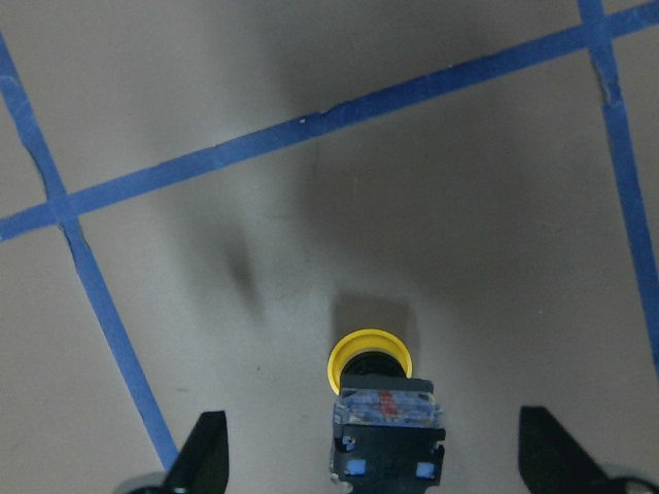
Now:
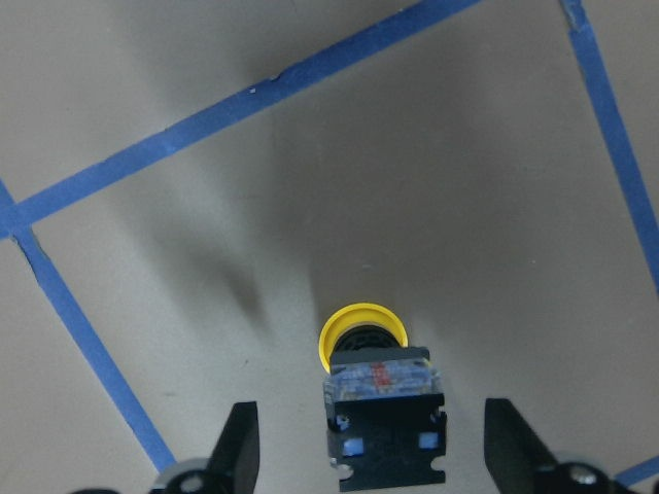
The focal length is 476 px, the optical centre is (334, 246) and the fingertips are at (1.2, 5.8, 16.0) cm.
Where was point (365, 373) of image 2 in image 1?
[373, 399]
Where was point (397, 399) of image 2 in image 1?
[401, 429]
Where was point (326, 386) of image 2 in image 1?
[337, 407]
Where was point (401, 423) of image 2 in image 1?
[402, 451]
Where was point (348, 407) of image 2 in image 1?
[355, 429]
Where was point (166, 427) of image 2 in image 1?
[174, 420]
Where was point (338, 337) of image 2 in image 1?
[348, 358]
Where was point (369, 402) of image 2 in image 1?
[375, 428]
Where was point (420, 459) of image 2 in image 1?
[416, 486]
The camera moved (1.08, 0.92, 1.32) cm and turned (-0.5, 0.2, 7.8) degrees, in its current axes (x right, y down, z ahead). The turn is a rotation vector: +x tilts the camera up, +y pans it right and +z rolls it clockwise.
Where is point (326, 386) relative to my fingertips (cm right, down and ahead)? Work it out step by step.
Same point in image 1: (337, 407)
Lens distortion: small
Without the rotation = (337, 407) rotated by (0.5, -0.2, -7.8) degrees = (357, 401)
Parallax in x = 357 - 326 = 31 px
Pixels from centre = 357 - 334 = 23 px
Depth = (focal length * move right - pixels from centre * move ahead) / parallax = (476 * 1.08 - 23 * 1.32) / 31 = (514.08 - 30.36) / 31 = 483.72 / 31 = 15.6 cm
Right of the camera = (x - centre x) * depth / focal length = (326 - 334) * 15.6 / 476 = -0.3 cm
Down from the camera = (y - centre y) * depth / focal length = (386 - 246) * 15.6 / 476 = 4.6 cm
Offset = (right, down, depth) - fingertips = (-0.3, 4.6, 15.6) - (1.2, 5.8, 16.0) = (-1.5, -1.2, -0.4) cm
Between the fingers? maybe
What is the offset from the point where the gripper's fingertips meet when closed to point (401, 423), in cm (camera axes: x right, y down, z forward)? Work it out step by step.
Same point in image 1: (402, 451)
Lens distortion: small
Without the rotation = (402, 451) rotated by (0.5, -0.2, -7.8) degrees = (427, 435)
Parallax in x = 427 - 401 = 26 px
Pixels from centre = 427 - 334 = 93 px
Depth = (focal length * move right - pixels from centre * move ahead) / parallax = (476 * 1.08 - 93 * 1.32) / 26 = (514.08 - 122.76) / 26 = 391.32 / 26 = 15.1 cm
Right of the camera = (x - centre x) * depth / focal length = (401 - 334) * 15.1 / 476 = 2.1 cm
Down from the camera = (y - centre y) * depth / focal length = (423 - 246) * 15.1 / 476 = 5.6 cm
Offset = (right, down, depth) - fingertips = (2.1, 5.6, 15.1) - (1.2, 5.8, 16.0) = (0.9, -0.2, -0.9) cm
Between the fingers? yes
